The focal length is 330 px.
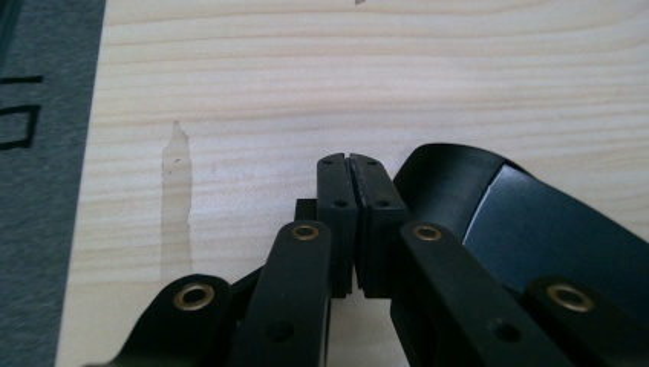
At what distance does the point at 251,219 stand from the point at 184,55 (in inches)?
2.87

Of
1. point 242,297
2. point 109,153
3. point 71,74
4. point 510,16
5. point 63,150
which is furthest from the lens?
point 71,74

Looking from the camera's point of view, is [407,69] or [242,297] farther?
[407,69]

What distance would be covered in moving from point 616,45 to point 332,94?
0.14 m

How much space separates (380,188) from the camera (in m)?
0.09

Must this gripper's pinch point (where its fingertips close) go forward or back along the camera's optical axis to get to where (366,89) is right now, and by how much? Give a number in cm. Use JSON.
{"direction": "forward", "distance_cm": 2.1}

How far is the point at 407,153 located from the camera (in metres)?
0.12

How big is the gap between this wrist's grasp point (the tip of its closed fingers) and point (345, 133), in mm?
24

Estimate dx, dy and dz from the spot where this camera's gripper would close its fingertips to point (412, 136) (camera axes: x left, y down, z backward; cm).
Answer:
(-2.3, -2.0, -1.4)

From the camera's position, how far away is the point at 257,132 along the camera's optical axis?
0.396 ft

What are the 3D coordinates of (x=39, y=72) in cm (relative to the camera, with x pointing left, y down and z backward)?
(81.8, -31.9, -94.4)

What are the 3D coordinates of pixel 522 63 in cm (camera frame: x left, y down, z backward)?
(-8.7, -5.3, -14.5)

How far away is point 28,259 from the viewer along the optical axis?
761mm

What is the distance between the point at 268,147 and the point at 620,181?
13.4cm

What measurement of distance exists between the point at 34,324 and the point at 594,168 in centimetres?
98.8

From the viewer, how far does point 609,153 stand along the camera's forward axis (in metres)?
0.13

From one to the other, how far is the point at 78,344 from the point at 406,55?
15.1cm

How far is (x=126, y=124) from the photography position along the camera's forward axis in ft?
0.39

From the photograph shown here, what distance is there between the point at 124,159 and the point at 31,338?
34.63 inches

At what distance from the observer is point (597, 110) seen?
139 millimetres

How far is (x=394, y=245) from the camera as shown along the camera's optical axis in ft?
0.26

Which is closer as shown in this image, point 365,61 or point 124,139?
point 124,139

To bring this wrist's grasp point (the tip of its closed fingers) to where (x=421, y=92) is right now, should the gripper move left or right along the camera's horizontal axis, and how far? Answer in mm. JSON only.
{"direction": "right", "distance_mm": 29}

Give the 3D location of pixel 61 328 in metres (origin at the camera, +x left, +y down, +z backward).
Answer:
(0.074, 0.041, -0.093)

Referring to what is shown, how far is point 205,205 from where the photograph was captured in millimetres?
109

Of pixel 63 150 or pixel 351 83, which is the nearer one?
pixel 351 83

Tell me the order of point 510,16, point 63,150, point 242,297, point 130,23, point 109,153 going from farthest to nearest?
point 63,150 > point 510,16 > point 130,23 > point 109,153 > point 242,297
